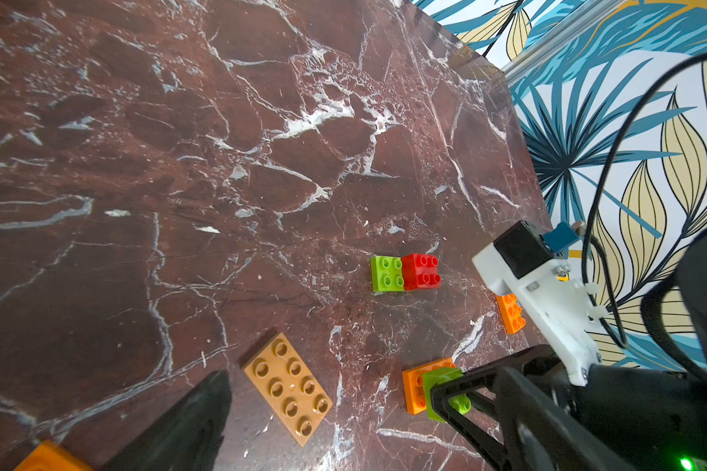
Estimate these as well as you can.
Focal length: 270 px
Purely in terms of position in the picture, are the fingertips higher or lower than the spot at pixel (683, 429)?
higher
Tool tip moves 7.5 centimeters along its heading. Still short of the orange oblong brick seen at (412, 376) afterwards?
yes
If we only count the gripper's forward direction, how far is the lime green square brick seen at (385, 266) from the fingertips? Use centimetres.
roughly 15.6 centimeters
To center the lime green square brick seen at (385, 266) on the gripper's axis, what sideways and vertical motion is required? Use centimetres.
2.3 centimeters right; 6.3 centimeters down
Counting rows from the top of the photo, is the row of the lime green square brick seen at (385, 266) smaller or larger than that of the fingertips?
smaller
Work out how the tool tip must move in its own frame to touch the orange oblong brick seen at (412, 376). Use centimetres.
4.7 centimeters right; 14.0 centimeters down; 10.3 centimeters forward
